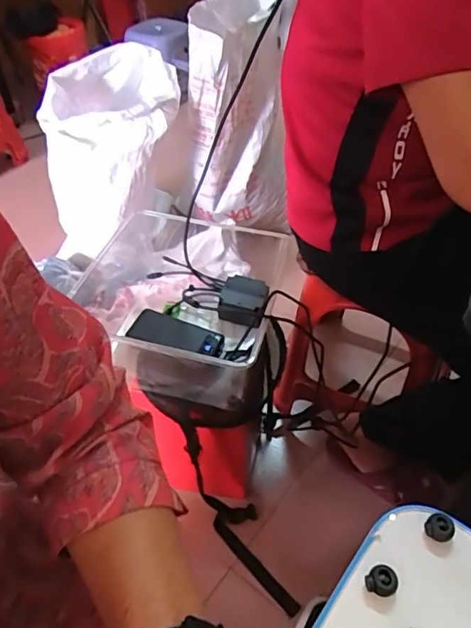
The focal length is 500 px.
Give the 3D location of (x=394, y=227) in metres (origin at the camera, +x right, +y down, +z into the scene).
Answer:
(0.226, -0.123, 0.706)

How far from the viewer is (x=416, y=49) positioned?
48.3 cm

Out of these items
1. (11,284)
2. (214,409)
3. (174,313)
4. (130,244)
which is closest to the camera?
(11,284)

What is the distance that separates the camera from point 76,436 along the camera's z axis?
319 mm

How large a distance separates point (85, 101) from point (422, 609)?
1.338 metres

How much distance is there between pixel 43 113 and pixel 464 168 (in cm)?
105.4

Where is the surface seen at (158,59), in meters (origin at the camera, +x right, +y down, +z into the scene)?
(-0.199, -0.654, 1.275)

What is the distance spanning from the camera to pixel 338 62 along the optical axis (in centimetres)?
59.8

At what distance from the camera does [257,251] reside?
1.600 m

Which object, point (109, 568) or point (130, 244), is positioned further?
point (130, 244)

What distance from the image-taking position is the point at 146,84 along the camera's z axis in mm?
1316

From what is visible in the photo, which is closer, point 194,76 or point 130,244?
point 194,76

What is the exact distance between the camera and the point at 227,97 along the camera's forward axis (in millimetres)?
1248

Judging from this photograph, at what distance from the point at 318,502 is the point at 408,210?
668mm

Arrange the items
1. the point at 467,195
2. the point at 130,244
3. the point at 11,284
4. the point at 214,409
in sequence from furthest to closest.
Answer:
the point at 130,244, the point at 214,409, the point at 467,195, the point at 11,284

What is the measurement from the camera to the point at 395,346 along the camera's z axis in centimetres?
130.7

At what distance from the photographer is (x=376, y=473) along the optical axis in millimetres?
1011

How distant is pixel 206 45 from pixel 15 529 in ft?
3.514

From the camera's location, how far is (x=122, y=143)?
1.174m

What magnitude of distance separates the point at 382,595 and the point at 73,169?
1.181 m

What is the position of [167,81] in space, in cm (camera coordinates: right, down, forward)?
(-17.4, -59.6, 127.4)

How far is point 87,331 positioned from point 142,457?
98 mm

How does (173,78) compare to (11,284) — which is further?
(173,78)
